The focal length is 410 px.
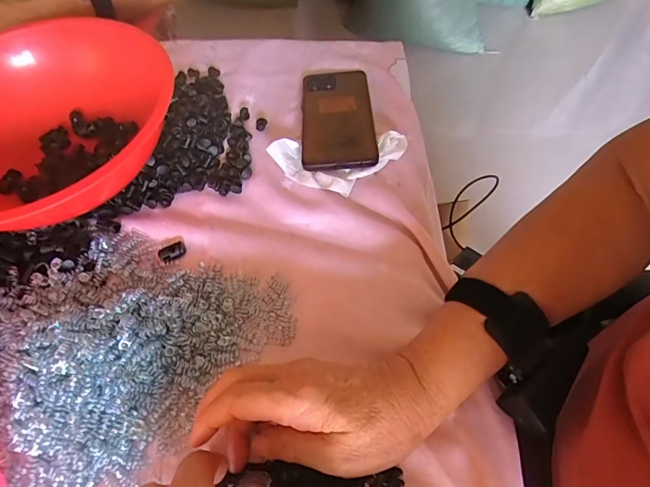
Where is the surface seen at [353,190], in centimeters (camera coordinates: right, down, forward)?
(2.8, -5.0, 39.1)

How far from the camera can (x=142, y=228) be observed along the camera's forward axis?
1.271ft

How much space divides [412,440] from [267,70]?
1.463 feet

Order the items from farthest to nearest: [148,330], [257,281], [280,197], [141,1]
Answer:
[141,1] > [280,197] > [257,281] > [148,330]

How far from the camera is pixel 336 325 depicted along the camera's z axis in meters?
0.325

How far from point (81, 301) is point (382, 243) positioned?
0.846 feet

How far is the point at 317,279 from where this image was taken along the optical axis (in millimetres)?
345

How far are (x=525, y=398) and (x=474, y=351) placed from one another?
0.056 meters

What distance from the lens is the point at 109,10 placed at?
22.52 inches

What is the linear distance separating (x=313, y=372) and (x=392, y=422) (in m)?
0.054

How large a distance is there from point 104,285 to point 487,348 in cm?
30.8

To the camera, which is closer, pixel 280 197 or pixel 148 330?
pixel 148 330

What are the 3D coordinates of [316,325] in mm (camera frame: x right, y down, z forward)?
(-7, 66, 328)

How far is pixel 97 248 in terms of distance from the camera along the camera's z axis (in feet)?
1.214

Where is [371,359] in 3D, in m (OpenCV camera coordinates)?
(0.035, 0.088, 0.309)

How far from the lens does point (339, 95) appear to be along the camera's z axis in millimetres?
460

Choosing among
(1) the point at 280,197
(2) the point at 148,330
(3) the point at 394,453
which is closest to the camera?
(3) the point at 394,453

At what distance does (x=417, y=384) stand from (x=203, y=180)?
0.918 feet

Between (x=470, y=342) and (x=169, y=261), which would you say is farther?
(x=169, y=261)

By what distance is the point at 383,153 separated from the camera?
15.87 inches

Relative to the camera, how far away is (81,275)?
1.159 ft

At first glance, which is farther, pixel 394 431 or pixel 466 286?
pixel 466 286

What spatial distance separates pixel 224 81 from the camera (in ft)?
1.633
